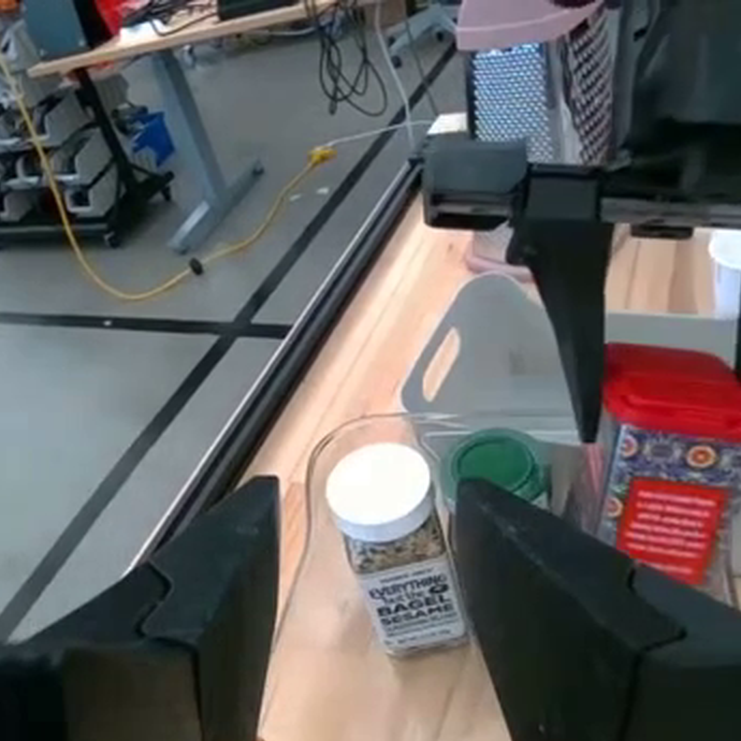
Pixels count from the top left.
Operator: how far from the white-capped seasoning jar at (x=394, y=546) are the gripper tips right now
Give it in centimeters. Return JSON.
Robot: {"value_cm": 18.7}
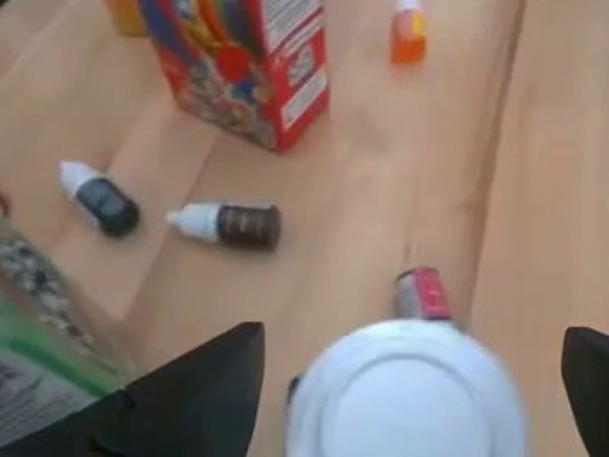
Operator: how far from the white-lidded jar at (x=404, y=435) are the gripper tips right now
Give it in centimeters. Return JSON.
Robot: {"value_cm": 1.8}
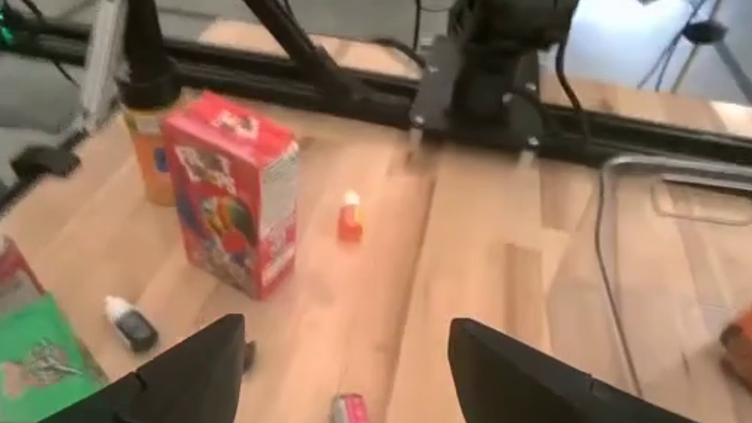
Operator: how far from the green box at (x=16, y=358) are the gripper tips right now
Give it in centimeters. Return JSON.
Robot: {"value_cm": 12.8}
